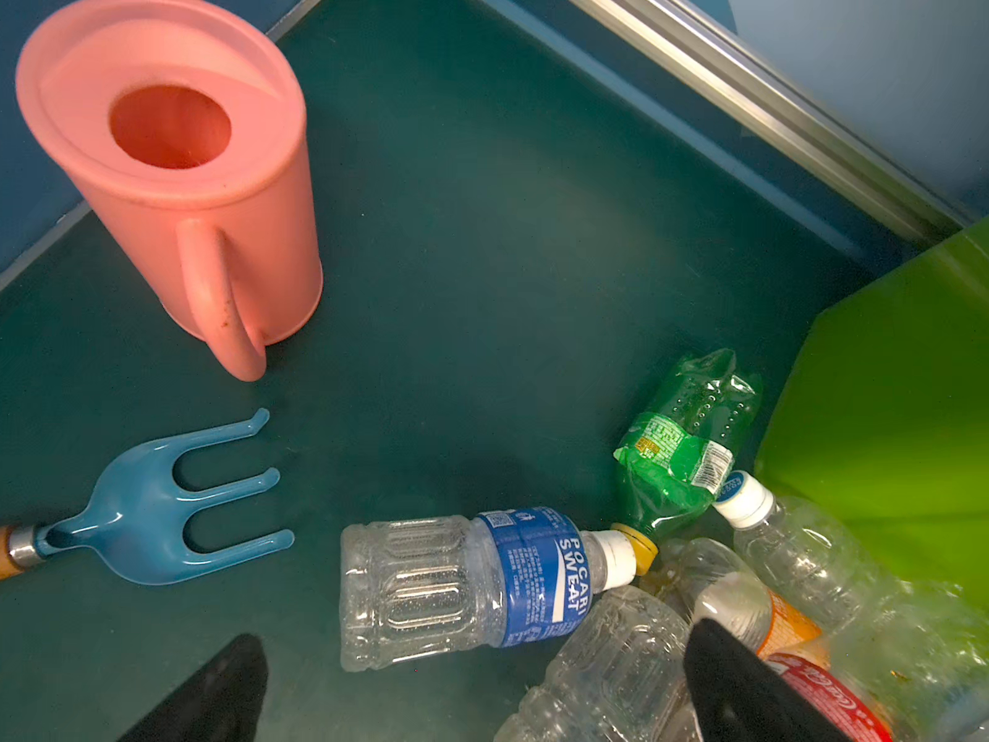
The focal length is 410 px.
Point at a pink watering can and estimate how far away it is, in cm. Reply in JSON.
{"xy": [185, 186], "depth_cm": 14.8}
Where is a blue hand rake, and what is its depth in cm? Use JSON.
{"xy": [159, 507], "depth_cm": 21.5}
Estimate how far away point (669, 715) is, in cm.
20.4
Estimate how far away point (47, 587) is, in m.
0.199
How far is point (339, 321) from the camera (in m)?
0.273
